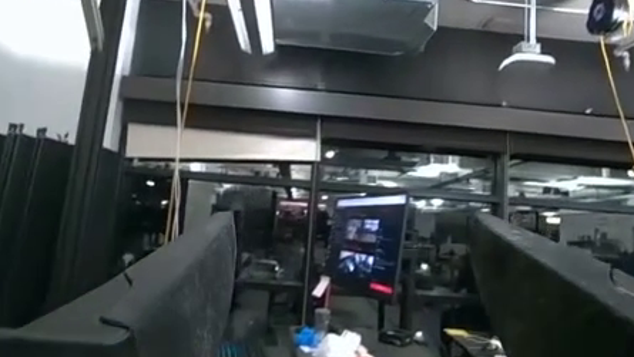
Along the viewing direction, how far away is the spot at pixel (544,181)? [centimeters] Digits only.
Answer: 382.0
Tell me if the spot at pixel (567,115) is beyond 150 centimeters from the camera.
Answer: yep
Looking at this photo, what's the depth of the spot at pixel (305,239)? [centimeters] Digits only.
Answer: 367.4
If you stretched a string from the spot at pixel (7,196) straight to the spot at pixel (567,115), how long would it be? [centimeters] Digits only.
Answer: 396.3
